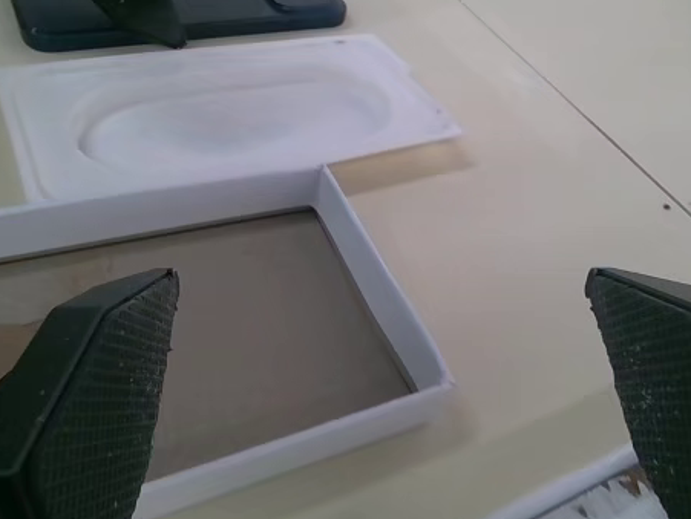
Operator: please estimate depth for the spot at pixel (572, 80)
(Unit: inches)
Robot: 13.4
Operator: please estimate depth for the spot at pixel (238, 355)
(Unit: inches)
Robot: 7.6
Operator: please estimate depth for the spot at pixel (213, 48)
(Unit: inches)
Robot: 11.2
